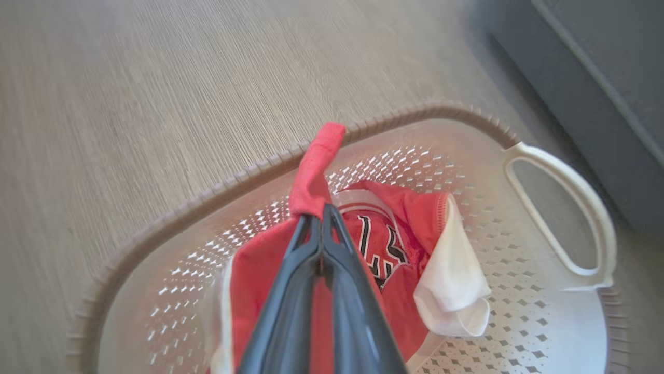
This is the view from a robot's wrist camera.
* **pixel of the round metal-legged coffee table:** No round metal-legged coffee table in this image.
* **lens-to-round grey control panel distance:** No round grey control panel in this image.
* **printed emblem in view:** True.
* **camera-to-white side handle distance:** 153 millimeters.
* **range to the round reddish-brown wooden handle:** Not in view.
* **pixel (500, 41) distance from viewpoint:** 388 millimeters.
